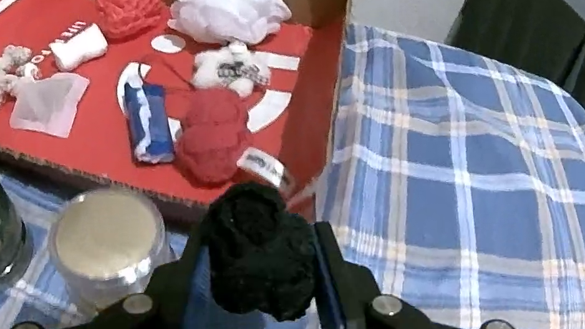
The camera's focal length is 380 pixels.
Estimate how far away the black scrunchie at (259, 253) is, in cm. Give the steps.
Actual size ≈ 3.7 cm
Edges: (249, 183), (266, 313)
Size in pixels = √((266 − 249)² + (313 − 183)²) = 131 px
Distance = focal length × actual size ÷ size in pixels = 380 × 3.7 ÷ 131 = 10.7 cm
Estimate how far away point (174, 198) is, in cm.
16.6
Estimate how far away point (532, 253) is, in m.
0.191
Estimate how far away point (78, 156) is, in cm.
23.1
